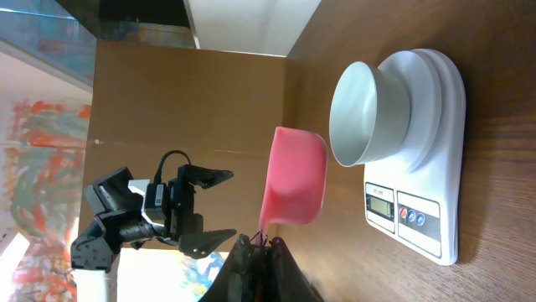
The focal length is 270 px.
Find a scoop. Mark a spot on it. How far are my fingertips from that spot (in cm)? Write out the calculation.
Where the fingertips would meet: at (265, 250), depth: about 9.5 cm
Scoop: at (292, 178), depth: about 10.8 cm
Ahead = object depth - fingertip depth = 10.8 - 9.5 = 1.3 cm
Right of the fingertips: about 1.1 cm
Down from the fingertips: about -2.4 cm
Distance = sqrt(ahead^2 + right^2 + down^2) = sqrt(1.3^2 + 1.1^2 + (-2.4)^2) = 2.9 cm
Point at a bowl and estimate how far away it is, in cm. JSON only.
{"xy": [363, 113], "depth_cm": 36.4}
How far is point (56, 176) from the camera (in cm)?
235.6
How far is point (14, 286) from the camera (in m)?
2.30
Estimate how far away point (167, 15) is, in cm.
106.2
